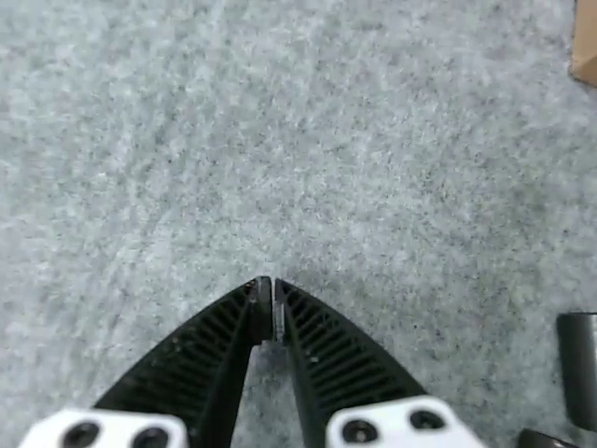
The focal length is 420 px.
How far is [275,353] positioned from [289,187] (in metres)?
0.053

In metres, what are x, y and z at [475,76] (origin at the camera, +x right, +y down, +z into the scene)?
(0.066, -0.049, 0.148)

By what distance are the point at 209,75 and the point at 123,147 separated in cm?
3.8

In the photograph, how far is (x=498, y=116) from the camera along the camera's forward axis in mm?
146

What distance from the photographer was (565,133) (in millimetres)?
145

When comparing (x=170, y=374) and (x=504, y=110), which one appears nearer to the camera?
(x=170, y=374)

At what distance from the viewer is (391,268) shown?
5.35 inches

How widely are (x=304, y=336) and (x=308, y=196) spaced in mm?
51

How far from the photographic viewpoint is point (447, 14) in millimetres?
152

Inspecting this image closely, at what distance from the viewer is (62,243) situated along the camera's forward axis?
134 millimetres

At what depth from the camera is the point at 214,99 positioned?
144mm

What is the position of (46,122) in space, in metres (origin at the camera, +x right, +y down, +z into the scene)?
(-0.080, -0.031, 0.141)

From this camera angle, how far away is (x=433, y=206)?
14.0 cm

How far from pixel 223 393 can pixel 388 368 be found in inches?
1.38

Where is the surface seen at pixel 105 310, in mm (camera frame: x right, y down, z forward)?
(-56, 29, 131)

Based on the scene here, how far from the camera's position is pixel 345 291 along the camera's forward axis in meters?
0.134

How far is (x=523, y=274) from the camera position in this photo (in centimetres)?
13.6

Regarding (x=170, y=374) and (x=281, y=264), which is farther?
(x=281, y=264)

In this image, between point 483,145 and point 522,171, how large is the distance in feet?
0.051

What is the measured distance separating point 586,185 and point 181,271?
0.449 ft
